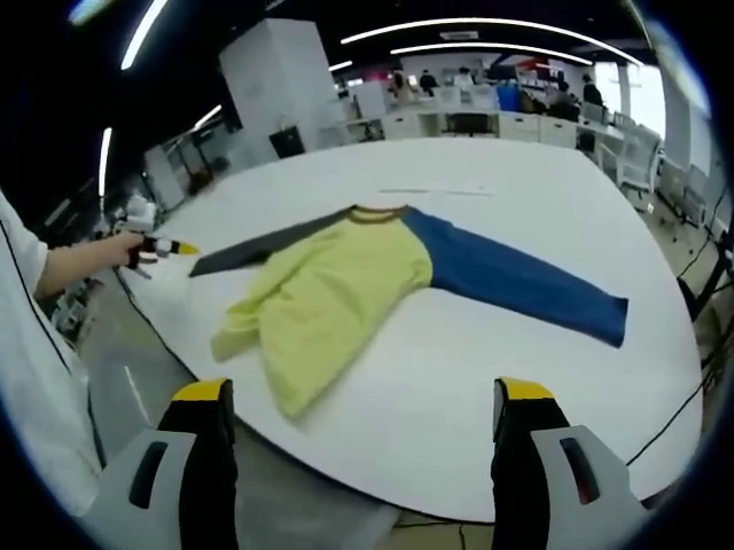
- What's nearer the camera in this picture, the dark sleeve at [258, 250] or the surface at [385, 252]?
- The surface at [385, 252] is in front.
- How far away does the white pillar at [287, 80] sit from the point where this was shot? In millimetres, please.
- 2062 millimetres.
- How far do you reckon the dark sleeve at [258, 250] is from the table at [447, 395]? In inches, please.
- About 18.5 inches apart.
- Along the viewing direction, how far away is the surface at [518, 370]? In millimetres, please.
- About 203 millimetres from the camera.
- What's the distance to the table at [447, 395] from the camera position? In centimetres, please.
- Close to 21.0 centimetres.
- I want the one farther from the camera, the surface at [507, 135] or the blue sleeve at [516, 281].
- The surface at [507, 135] is deeper.
